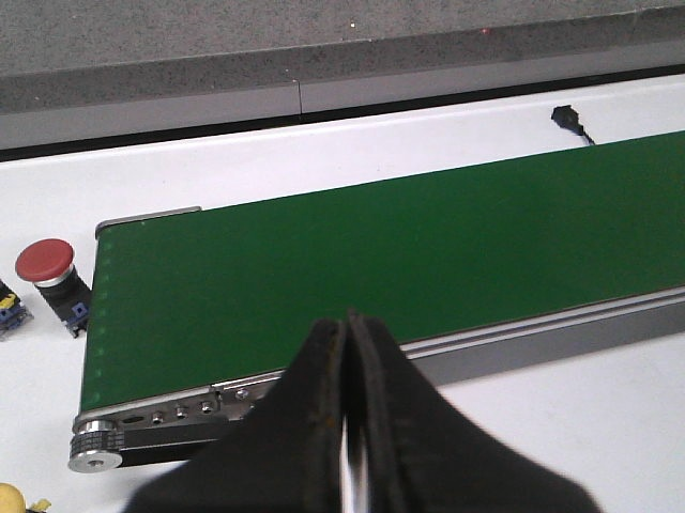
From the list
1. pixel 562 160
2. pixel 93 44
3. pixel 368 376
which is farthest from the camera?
pixel 93 44

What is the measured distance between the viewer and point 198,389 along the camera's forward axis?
312mm

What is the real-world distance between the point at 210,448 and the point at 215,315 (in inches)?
11.37

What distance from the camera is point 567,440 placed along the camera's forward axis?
35.8 centimetres

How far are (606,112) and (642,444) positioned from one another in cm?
38.6

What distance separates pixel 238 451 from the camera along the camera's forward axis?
66 mm

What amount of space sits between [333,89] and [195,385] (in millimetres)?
369

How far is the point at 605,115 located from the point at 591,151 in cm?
18.3

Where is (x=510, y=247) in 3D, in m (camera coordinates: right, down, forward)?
(0.121, 0.011, 0.382)

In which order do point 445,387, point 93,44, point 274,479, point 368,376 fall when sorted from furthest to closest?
point 93,44 → point 445,387 → point 368,376 → point 274,479

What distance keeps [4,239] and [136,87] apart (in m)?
0.189

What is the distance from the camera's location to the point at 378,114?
1.998ft

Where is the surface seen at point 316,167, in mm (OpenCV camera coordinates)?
(-28, -69, 547)

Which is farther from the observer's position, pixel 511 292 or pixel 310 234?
pixel 310 234

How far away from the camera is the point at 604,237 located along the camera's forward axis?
15.17 inches

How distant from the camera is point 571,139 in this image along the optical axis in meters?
0.571

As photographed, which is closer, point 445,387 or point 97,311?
point 97,311

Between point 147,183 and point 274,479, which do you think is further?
point 147,183

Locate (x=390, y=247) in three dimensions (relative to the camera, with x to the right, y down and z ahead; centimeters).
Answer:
(3.4, 1.1, 38.3)

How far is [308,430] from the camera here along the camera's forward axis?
0.234 ft

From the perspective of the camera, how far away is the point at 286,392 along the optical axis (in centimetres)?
8.3

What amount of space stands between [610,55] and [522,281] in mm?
399

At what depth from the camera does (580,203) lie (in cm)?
40.9
